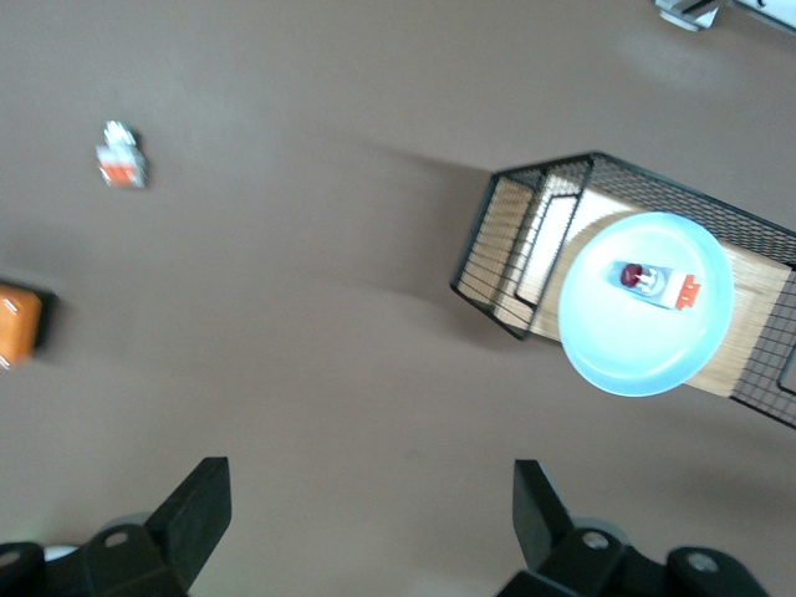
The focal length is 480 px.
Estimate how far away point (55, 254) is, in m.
0.57
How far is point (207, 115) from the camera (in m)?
0.55
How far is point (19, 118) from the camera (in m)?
0.53
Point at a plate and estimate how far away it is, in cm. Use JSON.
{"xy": [637, 348], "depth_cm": 50.1}
